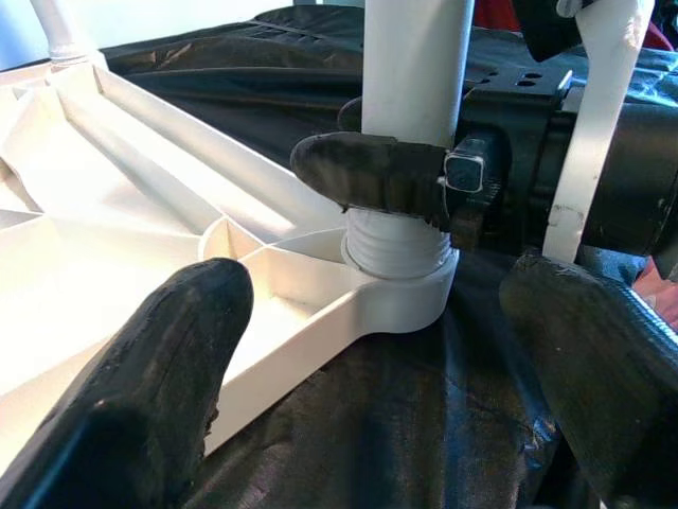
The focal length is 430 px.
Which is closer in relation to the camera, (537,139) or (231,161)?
(537,139)

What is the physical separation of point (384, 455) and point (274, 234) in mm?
121

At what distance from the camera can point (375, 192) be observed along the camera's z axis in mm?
138

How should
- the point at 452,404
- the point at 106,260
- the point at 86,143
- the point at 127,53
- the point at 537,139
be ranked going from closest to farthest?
the point at 537,139, the point at 452,404, the point at 106,260, the point at 86,143, the point at 127,53

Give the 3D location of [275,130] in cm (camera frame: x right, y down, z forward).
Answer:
(-5.5, -9.8, 35.1)

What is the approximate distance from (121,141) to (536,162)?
274 millimetres

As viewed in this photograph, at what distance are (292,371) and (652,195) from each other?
0.399 ft

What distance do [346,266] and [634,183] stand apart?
3.92 inches

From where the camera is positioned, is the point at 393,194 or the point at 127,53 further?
the point at 127,53

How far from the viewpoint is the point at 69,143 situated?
331 mm

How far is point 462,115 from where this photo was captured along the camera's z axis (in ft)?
0.441

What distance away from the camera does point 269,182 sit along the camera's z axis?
241 mm

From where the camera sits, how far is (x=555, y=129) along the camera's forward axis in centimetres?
11.6

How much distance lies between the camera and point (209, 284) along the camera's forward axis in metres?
0.080

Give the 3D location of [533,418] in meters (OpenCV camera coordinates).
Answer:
(0.068, 0.060, 0.154)

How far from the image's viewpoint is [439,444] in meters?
0.150

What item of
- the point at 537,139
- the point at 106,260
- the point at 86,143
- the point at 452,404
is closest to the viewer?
the point at 537,139

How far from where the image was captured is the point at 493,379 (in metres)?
0.168

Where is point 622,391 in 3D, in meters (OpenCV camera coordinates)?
(0.041, 0.021, 0.064)

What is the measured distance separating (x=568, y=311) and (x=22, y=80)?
1.405ft

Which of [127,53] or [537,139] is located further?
[127,53]

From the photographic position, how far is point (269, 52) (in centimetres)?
45.3

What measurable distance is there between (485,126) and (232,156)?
0.570 feet
